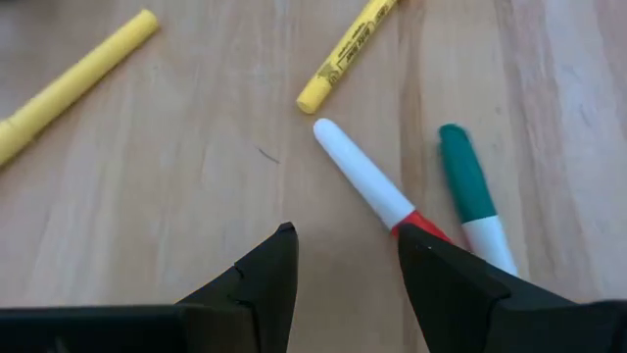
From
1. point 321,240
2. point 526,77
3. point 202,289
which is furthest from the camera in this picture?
point 526,77

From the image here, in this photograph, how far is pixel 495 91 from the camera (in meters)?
0.14

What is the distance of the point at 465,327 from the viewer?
2.61 inches

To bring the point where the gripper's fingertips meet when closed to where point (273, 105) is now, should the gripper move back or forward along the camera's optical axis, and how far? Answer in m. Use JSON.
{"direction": "forward", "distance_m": 0.028}

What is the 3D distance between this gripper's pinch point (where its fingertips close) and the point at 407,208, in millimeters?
25

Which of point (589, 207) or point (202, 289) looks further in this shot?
point (589, 207)

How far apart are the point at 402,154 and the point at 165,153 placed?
0.10 m

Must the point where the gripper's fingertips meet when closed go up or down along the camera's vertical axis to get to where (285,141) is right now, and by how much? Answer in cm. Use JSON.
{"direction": "up", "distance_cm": 3.5}

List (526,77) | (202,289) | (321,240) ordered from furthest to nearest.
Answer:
(526,77)
(321,240)
(202,289)

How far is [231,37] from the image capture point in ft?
0.49

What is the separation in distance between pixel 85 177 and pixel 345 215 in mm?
107

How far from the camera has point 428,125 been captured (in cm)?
13.4

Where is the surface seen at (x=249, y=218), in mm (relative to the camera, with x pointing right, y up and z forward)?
(-26, -15, 123)

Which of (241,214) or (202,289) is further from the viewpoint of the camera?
(241,214)

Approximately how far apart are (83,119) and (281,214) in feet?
0.32

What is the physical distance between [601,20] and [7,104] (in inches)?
10.84

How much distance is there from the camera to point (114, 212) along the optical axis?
0.12 m

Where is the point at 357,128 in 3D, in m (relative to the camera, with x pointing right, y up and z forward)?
(0.017, 0.021, 0.133)

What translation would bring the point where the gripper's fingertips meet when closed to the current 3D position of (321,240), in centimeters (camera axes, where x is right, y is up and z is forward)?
(-0.8, -0.4, 1.0)

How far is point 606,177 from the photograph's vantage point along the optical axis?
125 mm

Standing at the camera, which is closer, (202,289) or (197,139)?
(202,289)

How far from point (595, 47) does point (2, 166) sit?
0.27m

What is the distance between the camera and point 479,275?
6.8 centimetres

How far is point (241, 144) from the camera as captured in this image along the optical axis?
132 mm

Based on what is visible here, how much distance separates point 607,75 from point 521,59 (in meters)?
0.04

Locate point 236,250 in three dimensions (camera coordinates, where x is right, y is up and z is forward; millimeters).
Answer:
(-30, -27, 119)

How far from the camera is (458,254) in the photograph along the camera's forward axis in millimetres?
79
